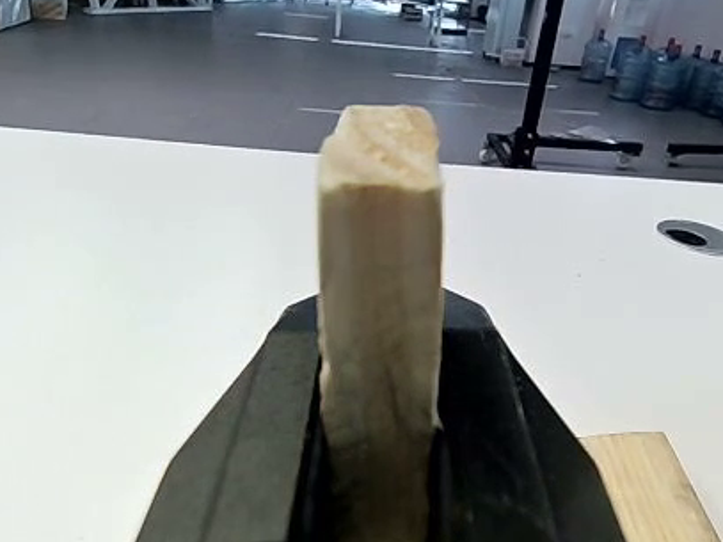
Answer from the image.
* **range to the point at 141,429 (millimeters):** 218
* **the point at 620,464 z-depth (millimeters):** 188
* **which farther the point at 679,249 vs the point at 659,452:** point at 679,249
